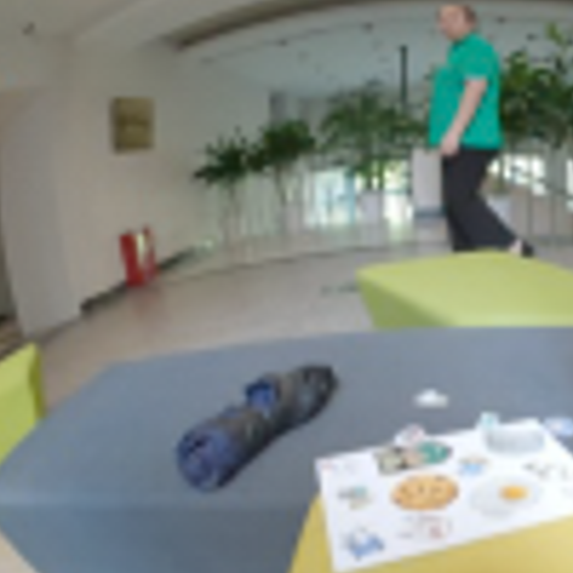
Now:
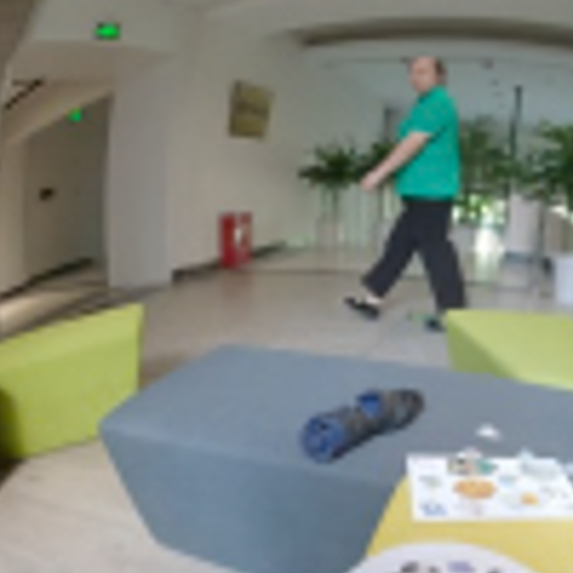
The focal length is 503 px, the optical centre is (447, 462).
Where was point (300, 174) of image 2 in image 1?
[195, 176]
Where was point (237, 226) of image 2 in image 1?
[138, 243]
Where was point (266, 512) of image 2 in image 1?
[171, 567]
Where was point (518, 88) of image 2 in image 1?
[402, 46]
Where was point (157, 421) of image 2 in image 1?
[29, 479]
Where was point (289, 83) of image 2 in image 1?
[169, 89]
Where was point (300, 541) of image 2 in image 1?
out of view
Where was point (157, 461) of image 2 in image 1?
[40, 528]
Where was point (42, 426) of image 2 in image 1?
out of view
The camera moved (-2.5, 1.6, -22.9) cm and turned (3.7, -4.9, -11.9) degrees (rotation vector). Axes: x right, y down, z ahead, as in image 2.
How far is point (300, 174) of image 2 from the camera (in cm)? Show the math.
Same point in image 1: (195, 176)
Lens distortion: too large to triangulate
Depth by eye ~ 557.0 cm
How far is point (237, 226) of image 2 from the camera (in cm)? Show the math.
Same point in image 1: (138, 243)
Lens distortion: too large to triangulate
Depth by eye ~ 460.3 cm
